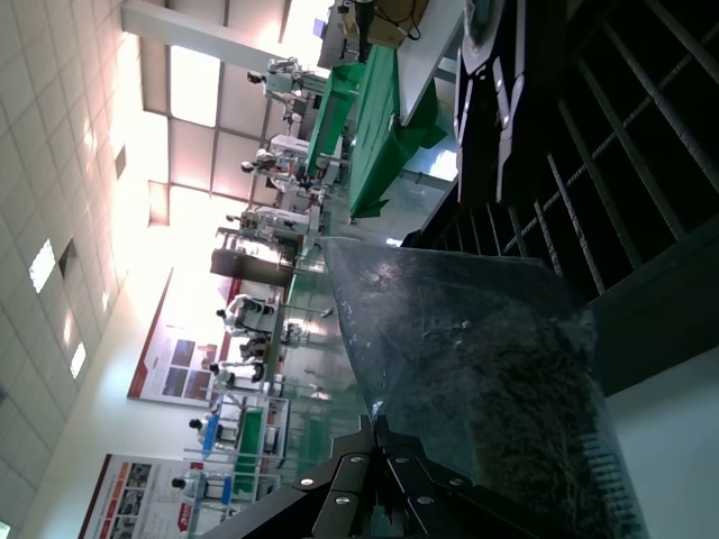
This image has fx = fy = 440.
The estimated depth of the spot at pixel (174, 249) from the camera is 8.29 m.
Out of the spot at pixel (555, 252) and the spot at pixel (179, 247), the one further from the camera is the spot at pixel (179, 247).
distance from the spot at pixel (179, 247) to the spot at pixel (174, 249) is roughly 0.09 m
